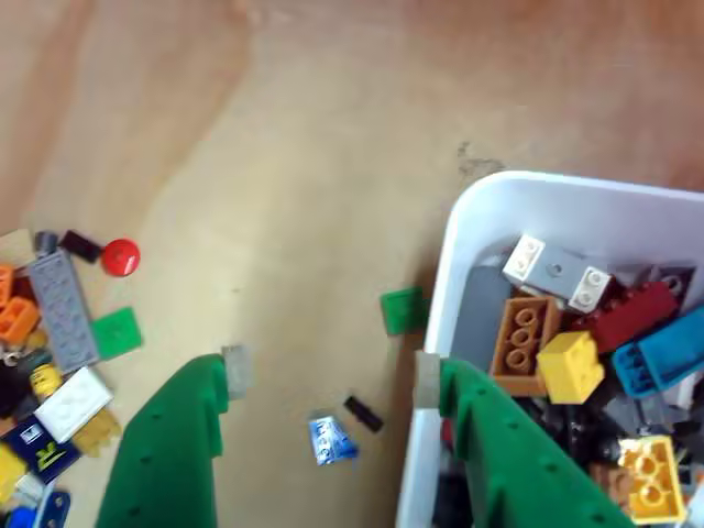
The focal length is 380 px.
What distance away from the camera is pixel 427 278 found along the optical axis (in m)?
0.267

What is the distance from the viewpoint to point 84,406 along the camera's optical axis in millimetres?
258

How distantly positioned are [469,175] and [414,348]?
0.129m

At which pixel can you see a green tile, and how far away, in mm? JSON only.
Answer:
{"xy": [402, 311], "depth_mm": 262}

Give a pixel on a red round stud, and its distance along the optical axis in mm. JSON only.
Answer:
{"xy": [119, 256], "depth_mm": 284}

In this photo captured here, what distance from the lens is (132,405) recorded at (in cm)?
26.6

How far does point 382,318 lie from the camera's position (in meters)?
0.264

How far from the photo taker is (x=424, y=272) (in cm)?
26.8

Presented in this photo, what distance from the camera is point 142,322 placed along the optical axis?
276 millimetres

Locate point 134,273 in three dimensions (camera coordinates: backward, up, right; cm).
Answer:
(-28.3, -0.3, -15.9)

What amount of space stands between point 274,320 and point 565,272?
0.191 meters

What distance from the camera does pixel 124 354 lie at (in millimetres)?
272

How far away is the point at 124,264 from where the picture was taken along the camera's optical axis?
28.2cm

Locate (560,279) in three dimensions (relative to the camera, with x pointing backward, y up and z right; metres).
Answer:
(-0.231, -0.006, 0.127)
